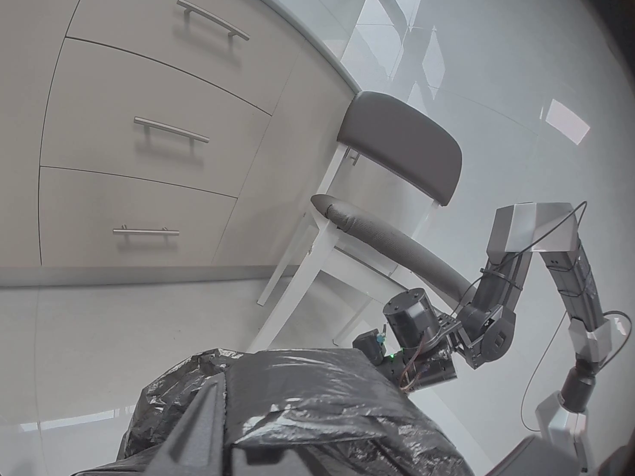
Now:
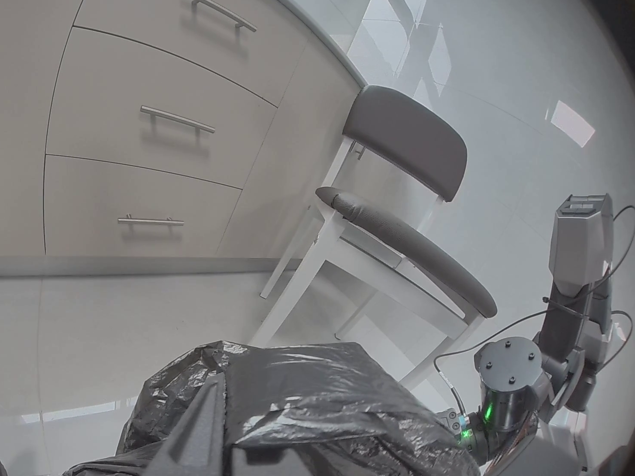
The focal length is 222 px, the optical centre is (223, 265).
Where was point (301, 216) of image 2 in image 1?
[297, 223]
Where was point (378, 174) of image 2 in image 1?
[373, 179]
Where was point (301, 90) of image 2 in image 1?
[295, 98]
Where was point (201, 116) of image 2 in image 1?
[195, 126]
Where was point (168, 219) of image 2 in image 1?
[164, 229]
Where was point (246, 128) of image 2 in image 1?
[241, 137]
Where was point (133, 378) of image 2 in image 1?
[130, 388]
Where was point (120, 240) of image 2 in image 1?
[116, 250]
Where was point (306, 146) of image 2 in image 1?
[300, 153]
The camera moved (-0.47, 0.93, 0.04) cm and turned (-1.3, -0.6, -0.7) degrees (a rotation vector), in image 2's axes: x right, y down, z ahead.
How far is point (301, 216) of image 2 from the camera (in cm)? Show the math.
In image 1: (297, 223)
Lens distortion: small
Corrected for the turn = (297, 223) rotated by (1.3, 0.6, 0.7) degrees = (300, 219)
Shift in y = 219 − 216 = 3 px, too small to triangulate
Depth ≈ 76.5 cm
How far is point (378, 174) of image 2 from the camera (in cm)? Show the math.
In image 1: (373, 179)
Lens distortion: too large to triangulate
Depth ≈ 83.4 cm
